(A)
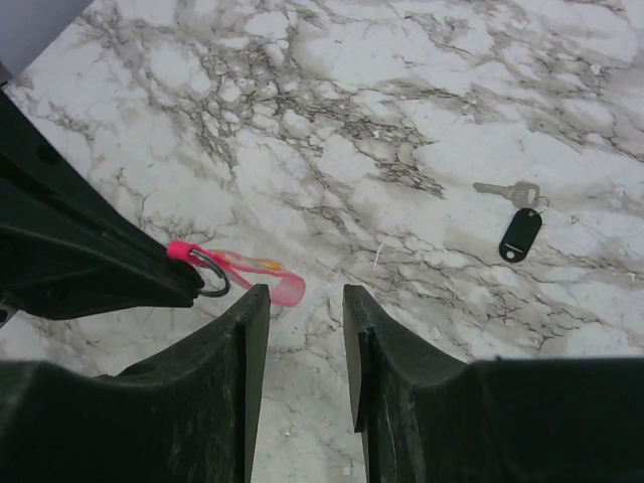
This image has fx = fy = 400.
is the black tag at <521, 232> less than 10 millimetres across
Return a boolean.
false
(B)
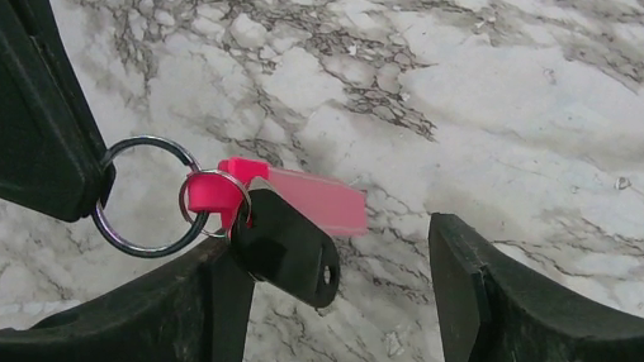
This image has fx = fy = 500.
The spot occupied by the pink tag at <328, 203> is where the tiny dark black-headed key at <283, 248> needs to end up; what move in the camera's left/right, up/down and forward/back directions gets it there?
right 9 millimetres, then up 9 millimetres, then forward 38 millimetres
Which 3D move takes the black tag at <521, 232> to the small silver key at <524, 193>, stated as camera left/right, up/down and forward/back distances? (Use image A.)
right 8 millimetres, then up 32 millimetres, then forward 11 millimetres
